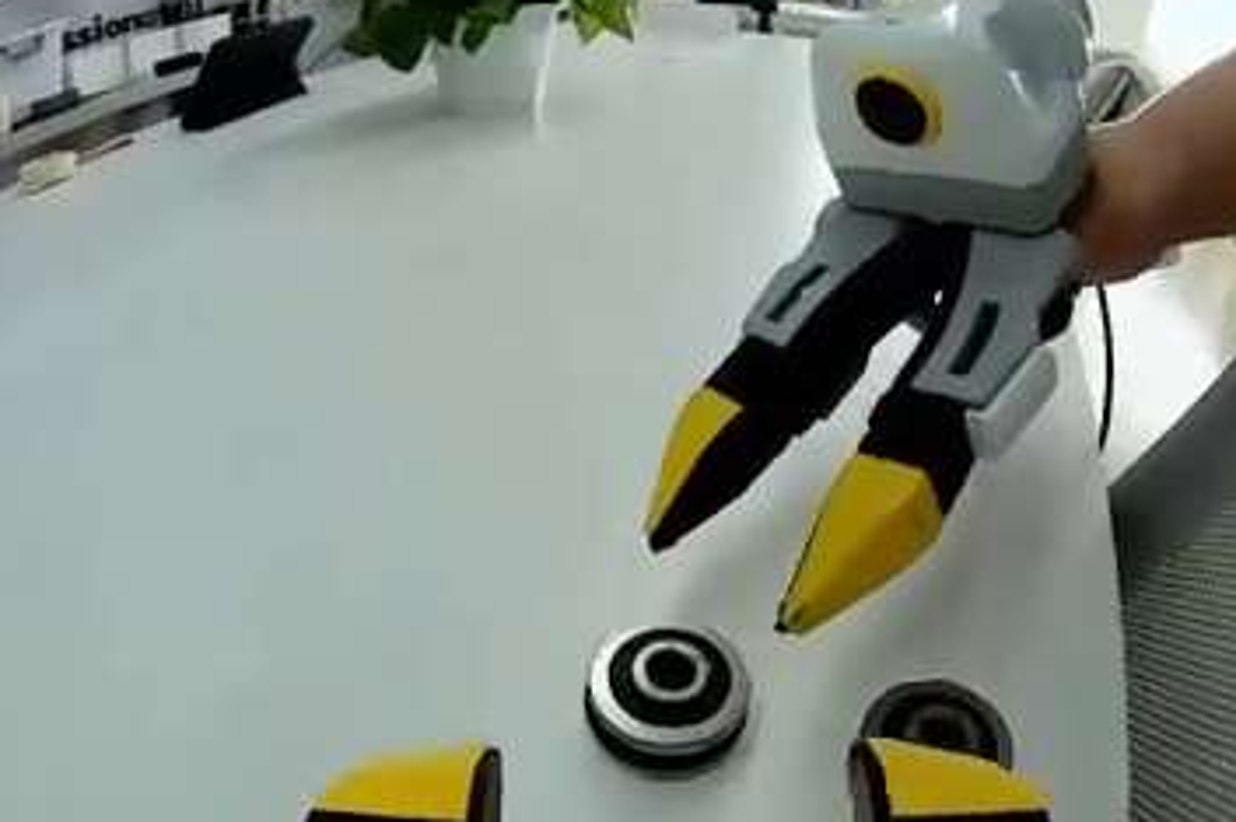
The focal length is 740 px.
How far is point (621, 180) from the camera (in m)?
0.58
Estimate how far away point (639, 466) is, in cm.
28.1
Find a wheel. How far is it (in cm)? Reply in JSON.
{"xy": [663, 694], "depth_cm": 17.4}
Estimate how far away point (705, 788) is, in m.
0.17
